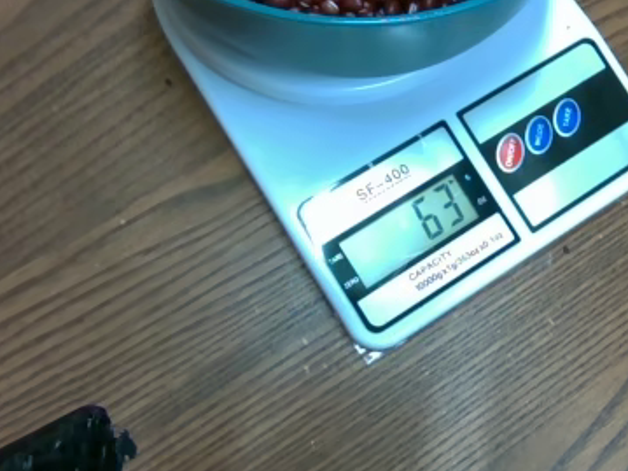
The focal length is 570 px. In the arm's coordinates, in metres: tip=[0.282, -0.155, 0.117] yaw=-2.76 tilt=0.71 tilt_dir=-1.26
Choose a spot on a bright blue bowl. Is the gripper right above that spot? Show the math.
Bright blue bowl: pixel (343, 46)
Going straight down, the gripper lands at: (375, 410)
Error right in the image ≈ -0.012 m
Error up in the image ≈ 0.099 m
Image right, in the arm's axes = (cos(yaw), sin(yaw)) = (cos(-2.76), sin(-2.76)) = (-0.928, -0.372)
Image up, in the arm's axes = (-sin(yaw), cos(yaw)) = (0.372, -0.928)
Move = error right * image right + error up * image up = -0.012 * (-0.928, -0.372) + 0.099 * (0.372, -0.928) = (0.048, -0.087) m
Target = tip + move = (0.282, -0.155) + (0.048, -0.087) = (0.330, -0.242) m
Distance to move = sqrt(0.048^2 + (-0.087)^2) = 0.099 m
Lined up (within 0.02 m)? 0.099 >= 0.02, so no
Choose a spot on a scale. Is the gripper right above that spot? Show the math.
Scale: pixel (427, 168)
Going straight down, the gripper lands at: (375, 410)
Error right in the image ≈ 0.018 m
Error up in the image ≈ 0.091 m
Image right, in the arm's axes = (cos(yaw), sin(yaw)) = (cos(-2.76), sin(-2.76)) = (-0.928, -0.372)
Image up, in the arm's axes = (-sin(yaw), cos(yaw)) = (0.372, -0.928)
Move = error right * image right + error up * image up = 0.018 * (-0.928, -0.372) + 0.091 * (0.372, -0.928) = (0.017, -0.091) m
Target = tip + move = (0.282, -0.155) + (0.017, -0.091) = (0.299, -0.246) m
Distance to move = sqrt(0.017^2 + (-0.091)^2) = 0.093 m
Lined up (within 0.02 m)? 0.093 >= 0.02, so no
